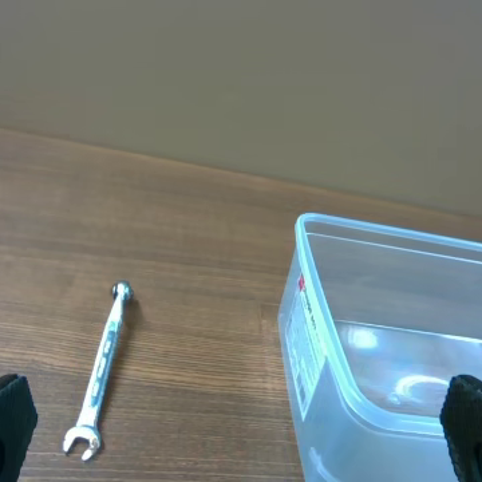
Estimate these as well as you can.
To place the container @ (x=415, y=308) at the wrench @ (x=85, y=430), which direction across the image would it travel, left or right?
Left.

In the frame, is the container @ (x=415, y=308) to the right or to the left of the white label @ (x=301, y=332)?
Right.

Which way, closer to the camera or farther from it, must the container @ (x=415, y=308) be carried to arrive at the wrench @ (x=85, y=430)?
Closer.

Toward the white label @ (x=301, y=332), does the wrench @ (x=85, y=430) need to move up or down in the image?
Up.

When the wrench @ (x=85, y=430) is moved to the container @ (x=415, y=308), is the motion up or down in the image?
Up.

